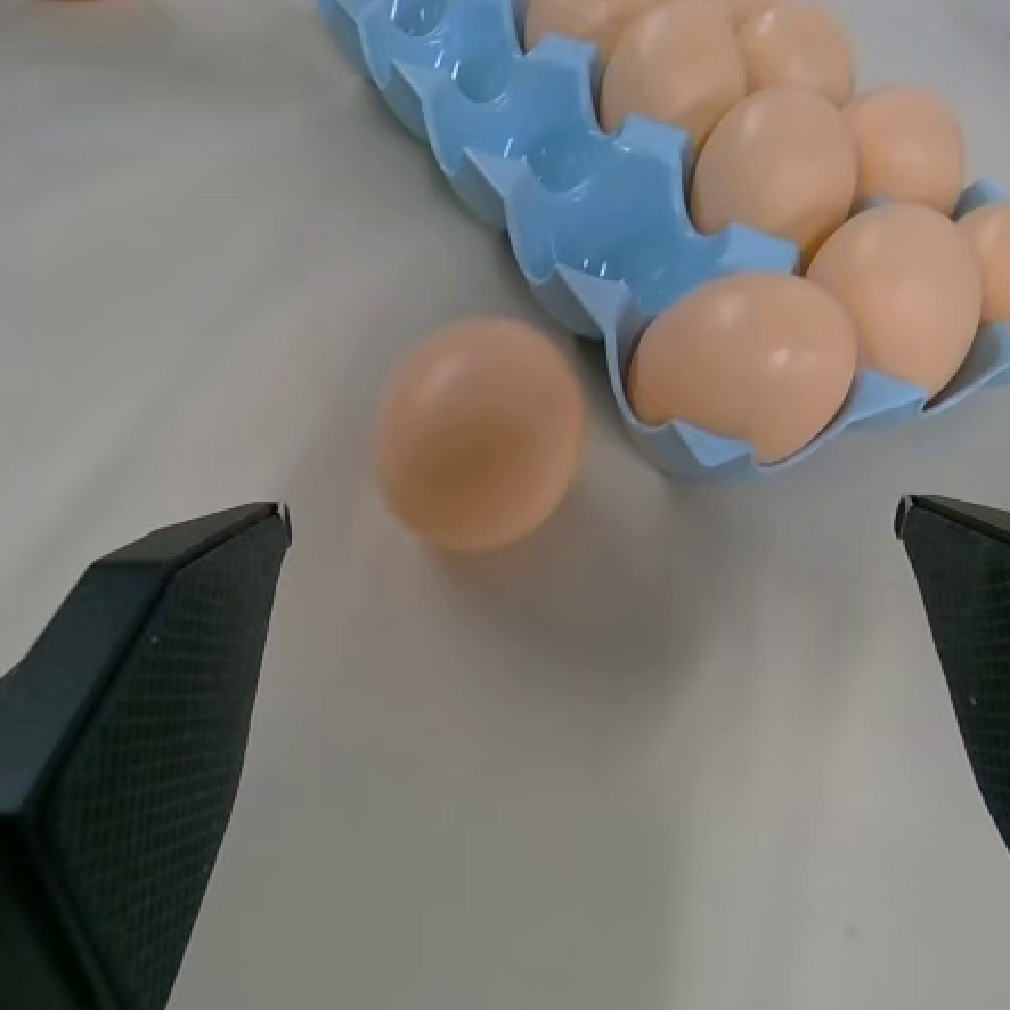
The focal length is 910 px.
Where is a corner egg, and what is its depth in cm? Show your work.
Pixel: (479, 429)
Endpoints: (481, 318), (481, 550)
Size in the image = 550 - 318 = 232 px
Real size ≈ 4.4 cm
Depth = focal length × real size / size in the image = 910 × 4.4 / 232 = 17.3 cm
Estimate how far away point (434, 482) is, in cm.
16.0
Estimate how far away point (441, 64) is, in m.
0.28
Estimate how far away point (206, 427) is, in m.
0.19
